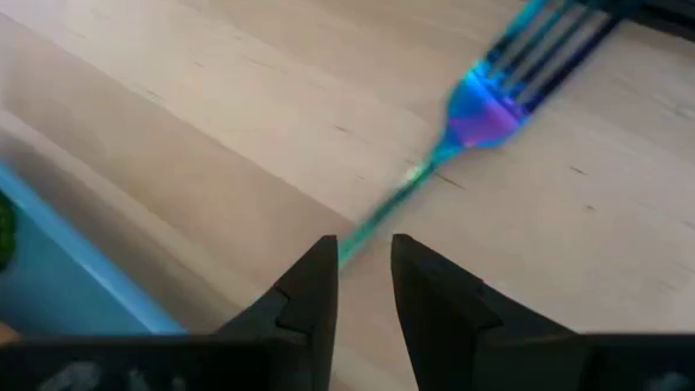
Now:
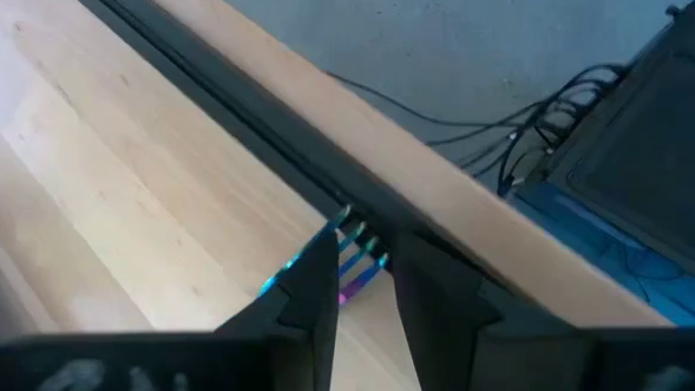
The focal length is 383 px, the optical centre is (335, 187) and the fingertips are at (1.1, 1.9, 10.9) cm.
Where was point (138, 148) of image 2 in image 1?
out of view
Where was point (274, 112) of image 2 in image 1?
out of view
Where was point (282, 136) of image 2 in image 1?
out of view
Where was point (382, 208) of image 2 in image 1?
out of view
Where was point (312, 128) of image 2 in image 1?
out of view
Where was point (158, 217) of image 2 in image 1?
[281, 67]
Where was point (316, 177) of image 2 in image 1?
out of view
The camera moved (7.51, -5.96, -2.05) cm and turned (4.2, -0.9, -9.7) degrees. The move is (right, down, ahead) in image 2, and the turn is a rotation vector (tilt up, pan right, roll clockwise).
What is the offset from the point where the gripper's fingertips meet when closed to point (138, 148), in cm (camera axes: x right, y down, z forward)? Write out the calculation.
Match in image 1: out of view, so can't triangulate
Depth ≈ 20.0 cm
Right of the camera = (x − centre x) × depth / focal length = (138 − 335) × 20.0 / 383 = -10.3 cm
Down from the camera = (y − centre y) × depth / focal length = (148 − 187) × 20.0 / 383 = -2.0 cm
Offset = (right, down, depth) − fingertips = (-10.3, -2.0, 20.0) − (1.1, 1.9, 10.9) = (-11.4, -3.9, 9.1) cm
If I closed now, would that point be between the fingertips? no
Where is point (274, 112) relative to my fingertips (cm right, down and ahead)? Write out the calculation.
Match in image 1: out of view, so can't triangulate
Depth ≈ 15.3 cm
Right of the camera = (x − centre x) × depth / focal length = (274 − 335) × 15.3 / 383 = -2.4 cm
Down from the camera = (y − centre y) × depth / focal length = (112 − 187) × 15.3 / 383 = -3.0 cm
Offset = (right, down, depth) − fingertips = (-2.4, -3.0, 15.3) − (1.1, 1.9, 10.9) = (-3.5, -4.9, 4.4) cm
If I closed now, would that point be between the fingertips? no
